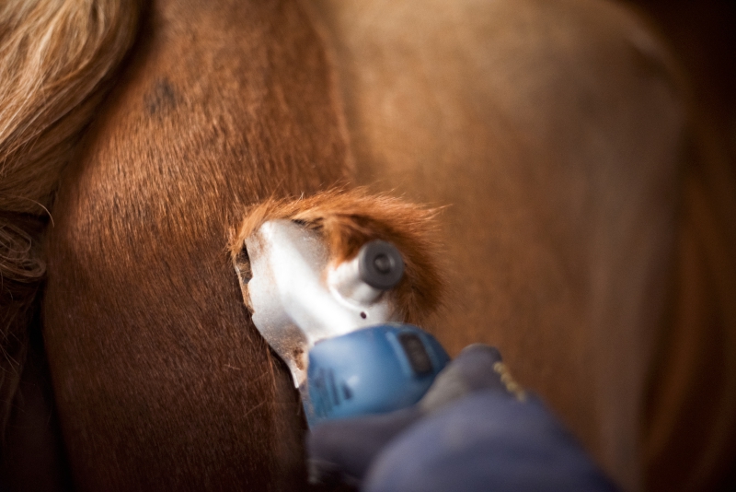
From the clipper handle at pixel [370, 371] to the electric clipper at pixel [337, 322] it is 37 mm.
The depth of the black knob on clipper at pixel [380, 264] is 351 mm.
From where the picture was taken, the electric clipper at pixel [337, 322] is about 359 mm away.
For the spot at [293, 148] versus the clipper handle, closer to the camera is the clipper handle.
Depth-wise, of the spot at [43, 422] and the spot at [308, 260], the nearer is the spot at [308, 260].
The image puts the spot at [224, 242] at a depth of 415 mm.
In the real scene, the black knob on clipper at pixel [380, 264] and the spot at [293, 148] are separated by 146 mm, point to point.
